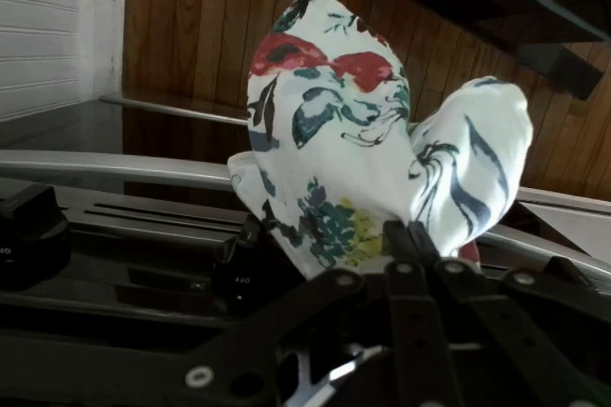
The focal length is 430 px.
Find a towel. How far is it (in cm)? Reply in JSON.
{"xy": [330, 144], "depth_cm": 17.0}
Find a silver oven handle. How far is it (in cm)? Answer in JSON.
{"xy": [91, 162], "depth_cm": 36.2}
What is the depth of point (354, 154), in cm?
16.8
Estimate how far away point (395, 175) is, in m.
0.164
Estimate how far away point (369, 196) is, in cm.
16.5
